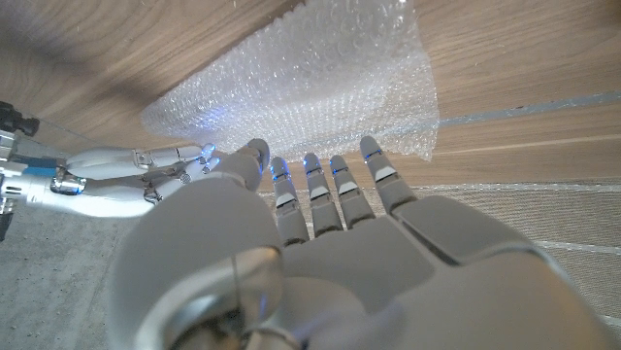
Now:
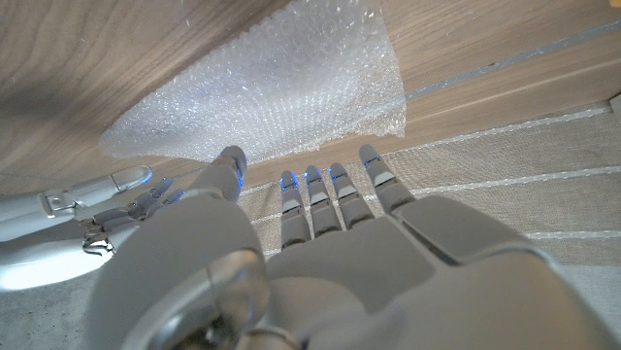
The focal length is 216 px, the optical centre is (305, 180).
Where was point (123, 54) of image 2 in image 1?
[173, 24]
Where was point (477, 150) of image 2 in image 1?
[497, 202]
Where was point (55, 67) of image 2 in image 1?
[114, 24]
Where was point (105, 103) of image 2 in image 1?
[147, 69]
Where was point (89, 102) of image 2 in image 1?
[134, 65]
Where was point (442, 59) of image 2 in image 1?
[469, 91]
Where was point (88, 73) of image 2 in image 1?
[140, 36]
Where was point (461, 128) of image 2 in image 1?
[481, 175]
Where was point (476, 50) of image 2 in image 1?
[505, 88]
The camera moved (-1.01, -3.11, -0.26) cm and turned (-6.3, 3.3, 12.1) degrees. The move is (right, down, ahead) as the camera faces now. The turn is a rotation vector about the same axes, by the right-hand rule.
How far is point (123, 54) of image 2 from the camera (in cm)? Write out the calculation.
Same point in image 1: (173, 24)
Lens distortion: small, but non-square pixels can throw off triangulation
Depth ≈ 20.3 cm
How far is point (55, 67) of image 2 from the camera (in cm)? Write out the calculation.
Same point in image 1: (114, 24)
Lens distortion: small, but non-square pixels can throw off triangulation
Depth ≈ 20.9 cm
